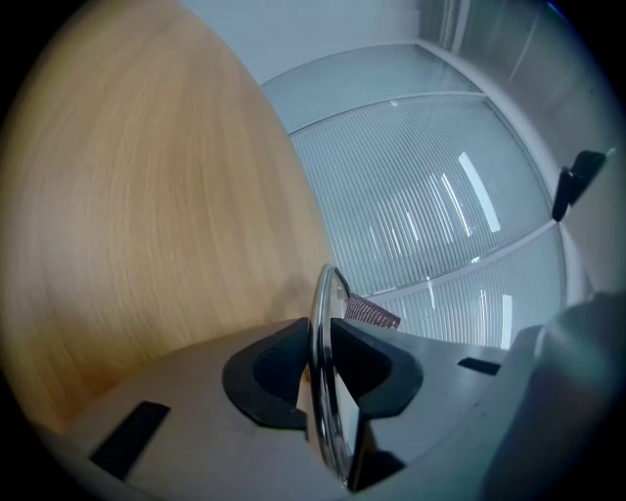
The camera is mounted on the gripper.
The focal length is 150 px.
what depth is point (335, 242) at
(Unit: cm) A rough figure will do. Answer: It's 70 cm away.
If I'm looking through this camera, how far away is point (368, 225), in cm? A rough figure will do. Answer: Maybe 66 cm.
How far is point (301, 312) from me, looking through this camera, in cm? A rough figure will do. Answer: Close to 22 cm.
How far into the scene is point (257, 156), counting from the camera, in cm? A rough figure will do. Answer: Approximately 22 cm.
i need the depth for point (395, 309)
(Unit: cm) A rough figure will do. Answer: Point (395, 309) sits about 59 cm away.
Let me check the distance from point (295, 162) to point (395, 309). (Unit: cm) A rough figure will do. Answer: 74 cm
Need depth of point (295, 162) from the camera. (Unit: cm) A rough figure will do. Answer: 50 cm from the camera.
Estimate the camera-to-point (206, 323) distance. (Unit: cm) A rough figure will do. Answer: Roughly 8 cm.
